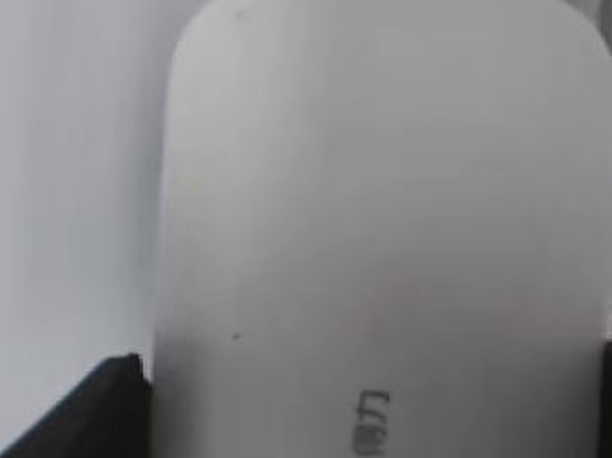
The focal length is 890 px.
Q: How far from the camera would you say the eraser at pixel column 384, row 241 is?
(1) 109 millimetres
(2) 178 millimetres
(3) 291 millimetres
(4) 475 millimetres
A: 1
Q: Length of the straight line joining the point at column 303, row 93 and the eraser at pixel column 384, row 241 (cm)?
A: 2.1 centimetres.
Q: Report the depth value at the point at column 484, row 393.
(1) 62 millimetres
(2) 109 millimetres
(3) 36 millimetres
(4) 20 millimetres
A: 2
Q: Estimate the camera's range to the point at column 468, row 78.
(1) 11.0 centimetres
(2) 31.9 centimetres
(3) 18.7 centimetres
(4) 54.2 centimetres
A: 1
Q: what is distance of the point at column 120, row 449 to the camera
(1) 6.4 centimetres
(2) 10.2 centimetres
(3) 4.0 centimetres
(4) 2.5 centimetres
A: 2
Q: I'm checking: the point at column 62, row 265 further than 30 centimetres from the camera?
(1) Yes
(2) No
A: 2
